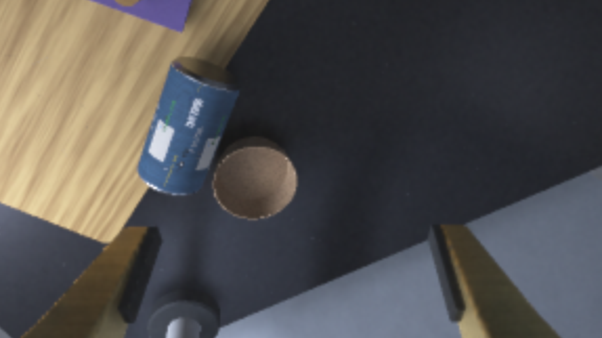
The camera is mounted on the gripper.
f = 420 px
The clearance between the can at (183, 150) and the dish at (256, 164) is 8 mm.
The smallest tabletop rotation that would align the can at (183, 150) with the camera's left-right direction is 66 degrees.
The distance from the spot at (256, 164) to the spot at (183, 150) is 109 mm.
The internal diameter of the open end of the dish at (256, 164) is 86 mm.
